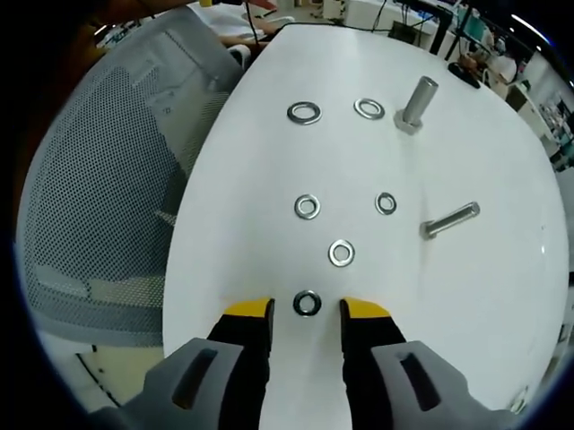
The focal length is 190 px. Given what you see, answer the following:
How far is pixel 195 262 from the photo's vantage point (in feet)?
0.432

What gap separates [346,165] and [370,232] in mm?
59

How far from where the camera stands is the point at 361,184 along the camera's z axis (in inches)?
5.67

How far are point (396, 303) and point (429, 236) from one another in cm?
6.1

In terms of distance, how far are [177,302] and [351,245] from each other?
0.144m

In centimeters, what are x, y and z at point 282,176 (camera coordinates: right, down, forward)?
(-0.9, -3.4, 14.9)

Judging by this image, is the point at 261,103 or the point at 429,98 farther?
the point at 261,103

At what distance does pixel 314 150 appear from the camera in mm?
155

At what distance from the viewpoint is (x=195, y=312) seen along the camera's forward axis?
0.120m

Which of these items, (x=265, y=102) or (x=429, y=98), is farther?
(x=265, y=102)

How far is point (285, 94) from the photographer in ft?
0.593

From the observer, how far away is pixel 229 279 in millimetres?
127

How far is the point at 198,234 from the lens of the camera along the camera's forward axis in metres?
0.138

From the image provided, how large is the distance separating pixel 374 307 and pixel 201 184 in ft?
0.528

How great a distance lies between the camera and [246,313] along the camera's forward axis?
0.088 metres

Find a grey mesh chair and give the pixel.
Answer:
(108,179)

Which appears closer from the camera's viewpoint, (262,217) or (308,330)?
(308,330)

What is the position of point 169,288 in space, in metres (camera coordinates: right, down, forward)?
(-0.103, 0.058, 0.126)
